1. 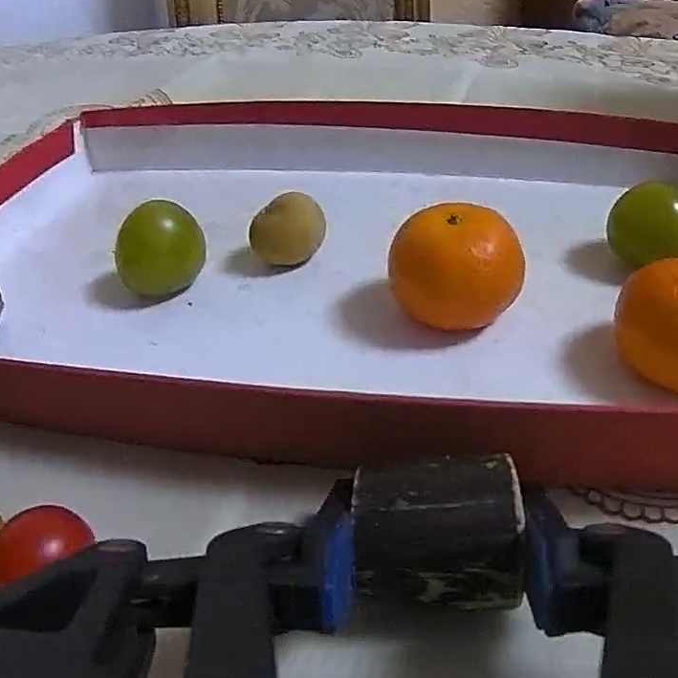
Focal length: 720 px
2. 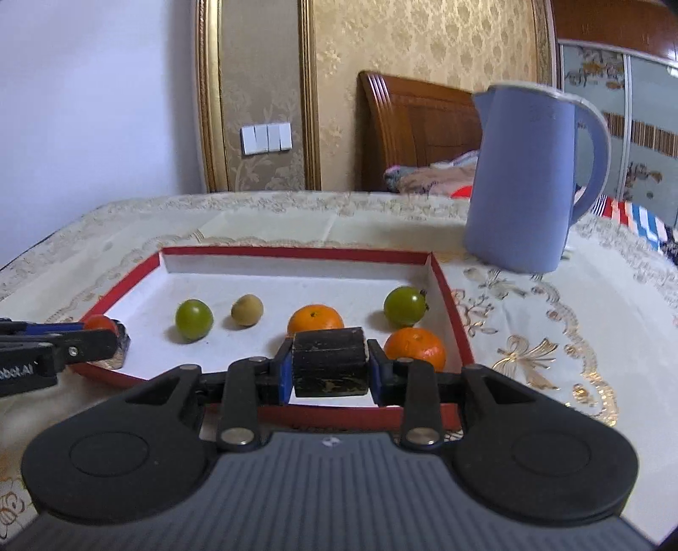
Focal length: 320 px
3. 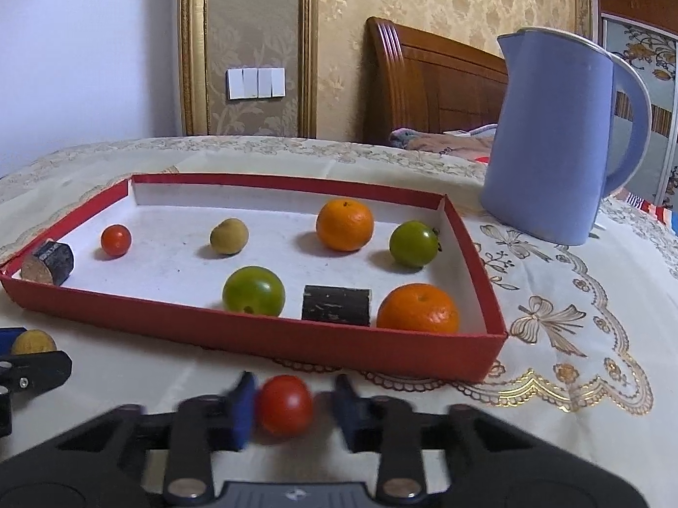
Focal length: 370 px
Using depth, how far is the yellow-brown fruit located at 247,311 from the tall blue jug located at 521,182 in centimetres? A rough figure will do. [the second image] 33 centimeters
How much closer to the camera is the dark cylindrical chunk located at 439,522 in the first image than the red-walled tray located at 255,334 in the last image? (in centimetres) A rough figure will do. 5 centimeters
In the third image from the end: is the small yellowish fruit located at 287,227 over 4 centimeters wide no
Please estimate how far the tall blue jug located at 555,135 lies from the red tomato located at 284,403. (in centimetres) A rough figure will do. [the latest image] 37 centimeters
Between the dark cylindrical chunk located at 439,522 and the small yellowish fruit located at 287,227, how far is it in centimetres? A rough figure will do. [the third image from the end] 16 centimeters
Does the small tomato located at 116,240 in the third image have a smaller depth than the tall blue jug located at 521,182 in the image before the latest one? yes
